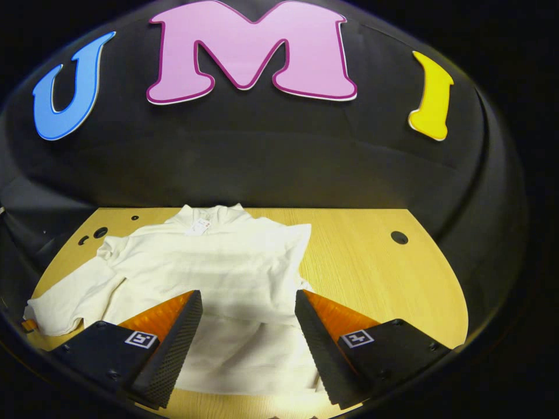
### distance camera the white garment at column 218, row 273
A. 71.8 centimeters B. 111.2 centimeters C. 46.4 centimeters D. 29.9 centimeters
D

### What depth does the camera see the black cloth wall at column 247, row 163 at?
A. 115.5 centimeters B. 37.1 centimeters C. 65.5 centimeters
B

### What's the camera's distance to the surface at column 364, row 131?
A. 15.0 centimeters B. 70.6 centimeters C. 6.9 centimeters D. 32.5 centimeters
D

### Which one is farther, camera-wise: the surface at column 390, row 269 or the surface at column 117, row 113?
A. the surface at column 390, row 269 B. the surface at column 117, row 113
A

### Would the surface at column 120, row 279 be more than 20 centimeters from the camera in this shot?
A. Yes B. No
A

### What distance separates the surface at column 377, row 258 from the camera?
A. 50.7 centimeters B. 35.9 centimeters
B

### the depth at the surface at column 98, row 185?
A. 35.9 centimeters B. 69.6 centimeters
A

